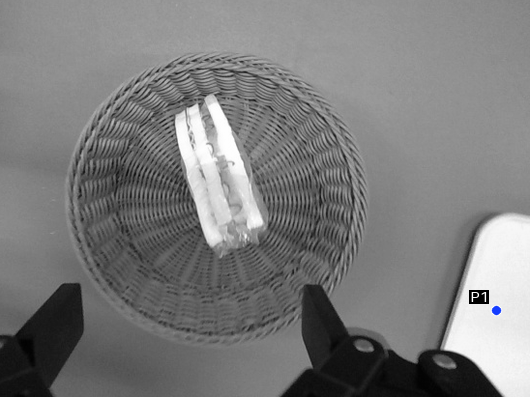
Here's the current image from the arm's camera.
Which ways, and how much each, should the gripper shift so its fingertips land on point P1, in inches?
right: 12.9 in / down: 6.0 in / forward: 9.5 in
